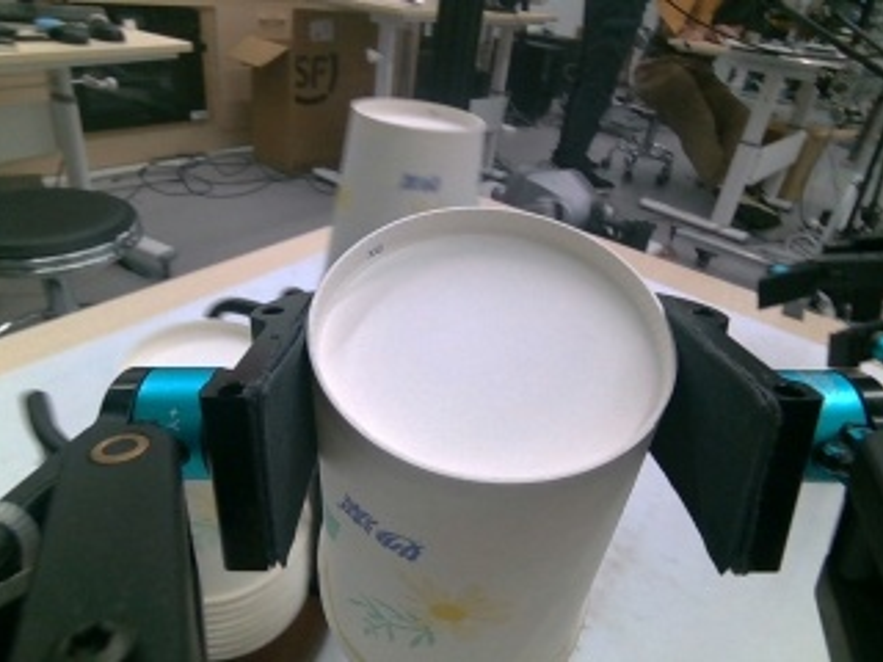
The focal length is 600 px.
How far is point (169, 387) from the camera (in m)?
0.083
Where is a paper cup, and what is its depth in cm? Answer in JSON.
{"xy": [412, 147], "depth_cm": 22.1}
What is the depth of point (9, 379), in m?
0.375
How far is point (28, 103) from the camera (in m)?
1.609
